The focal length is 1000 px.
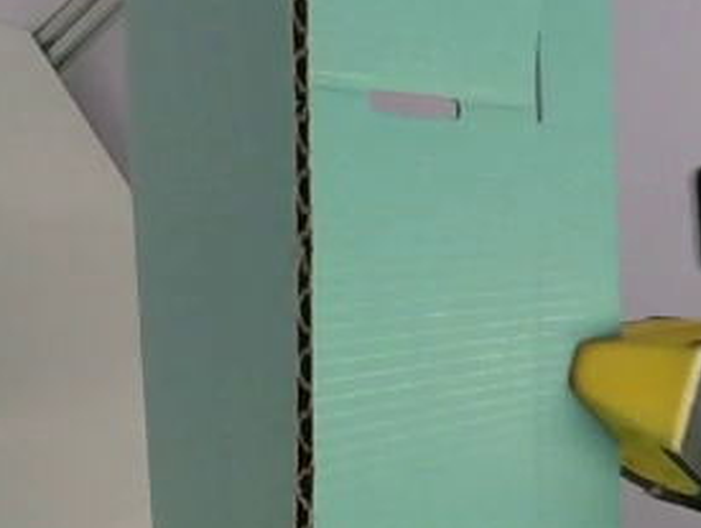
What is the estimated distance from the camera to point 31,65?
901 millimetres

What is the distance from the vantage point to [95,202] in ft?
2.75

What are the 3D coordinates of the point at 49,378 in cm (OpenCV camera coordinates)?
(-19.3, 7.3, 62.4)

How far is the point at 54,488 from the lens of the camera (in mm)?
561

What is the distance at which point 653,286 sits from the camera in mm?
830

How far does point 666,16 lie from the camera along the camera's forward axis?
81.3cm

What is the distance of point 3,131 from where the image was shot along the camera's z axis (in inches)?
30.50

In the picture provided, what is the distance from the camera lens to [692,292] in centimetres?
82.1

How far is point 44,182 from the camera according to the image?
0.78 metres

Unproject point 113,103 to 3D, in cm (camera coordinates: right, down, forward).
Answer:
(-22.5, -15.2, 94.0)

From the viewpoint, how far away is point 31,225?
2.372ft

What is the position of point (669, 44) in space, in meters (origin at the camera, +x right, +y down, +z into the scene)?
(0.248, -0.171, 0.814)
